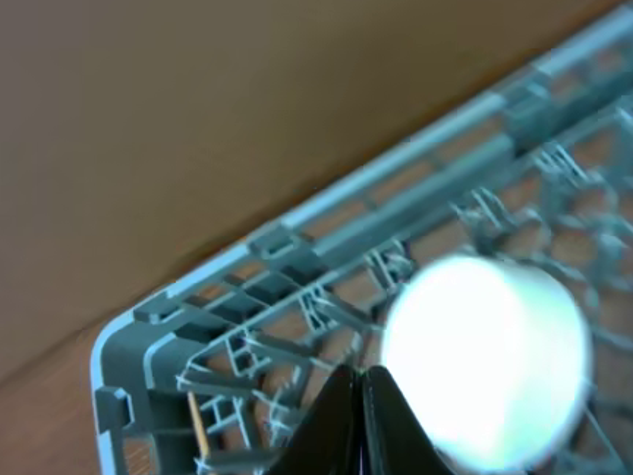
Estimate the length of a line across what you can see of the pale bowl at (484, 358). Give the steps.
True size ≈ 11.3 cm
Edge pixels: (431, 262), (555, 449)
Size in pixels = √((555 − 431)² + (449 − 262)²) = 224 px
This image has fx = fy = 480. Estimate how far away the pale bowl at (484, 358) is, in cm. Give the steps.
Distance = focal length × true size ÷ size in pixels = 480 × 11.3 ÷ 224 = 24.2 cm
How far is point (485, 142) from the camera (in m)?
0.33
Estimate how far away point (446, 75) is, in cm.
38.7
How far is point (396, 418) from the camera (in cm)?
7.0
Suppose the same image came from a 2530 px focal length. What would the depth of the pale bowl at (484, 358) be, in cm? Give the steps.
Distance = focal length × true size ÷ size in pixels = 2530 × 11.3 ÷ 224 = 127.6 cm
